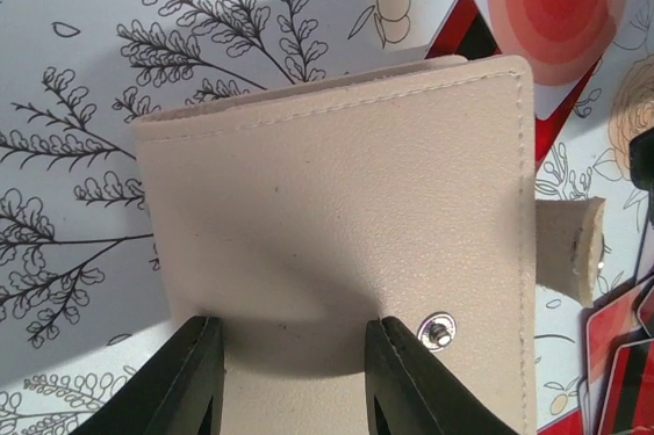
Prompt: Are my finger tips less than 60 millimeters off from the tan card holder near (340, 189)?
(a) No
(b) Yes
Response: b

